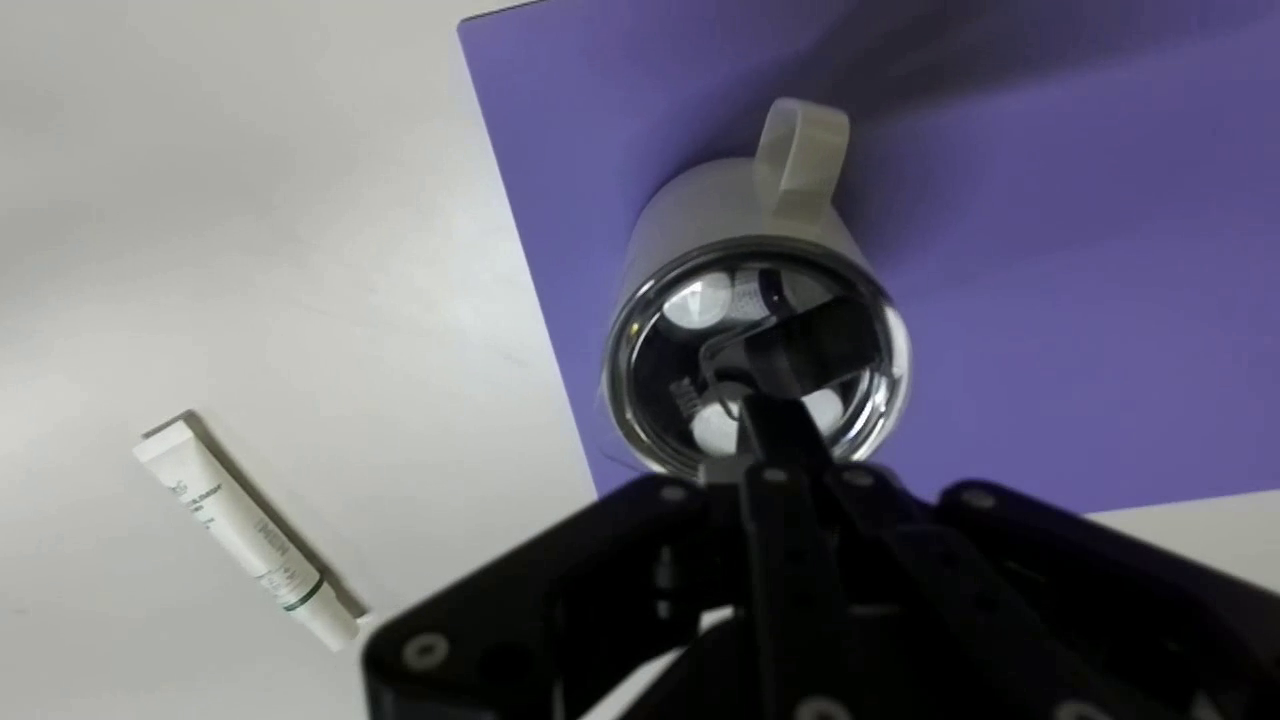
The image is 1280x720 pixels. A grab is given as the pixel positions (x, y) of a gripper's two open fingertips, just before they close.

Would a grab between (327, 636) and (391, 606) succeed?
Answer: No

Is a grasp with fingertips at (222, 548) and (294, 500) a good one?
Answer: Yes

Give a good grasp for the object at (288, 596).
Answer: [[209, 550], [311, 507]]

